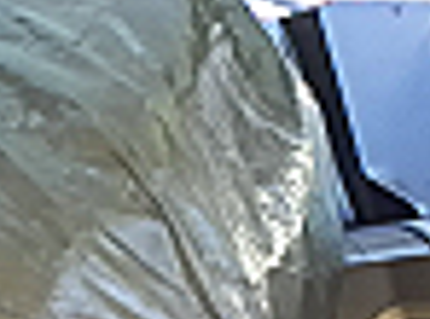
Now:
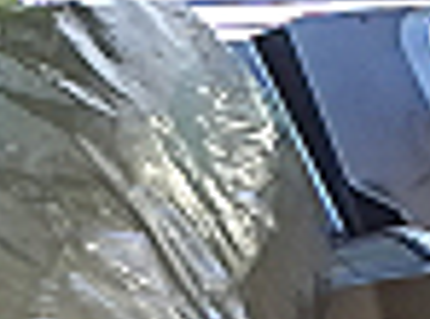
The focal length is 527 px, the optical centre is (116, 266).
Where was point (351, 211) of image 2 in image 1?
[363, 200]
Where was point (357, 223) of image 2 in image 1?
[369, 212]
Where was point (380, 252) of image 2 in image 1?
[394, 241]
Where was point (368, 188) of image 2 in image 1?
[387, 182]
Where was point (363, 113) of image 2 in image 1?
[387, 105]
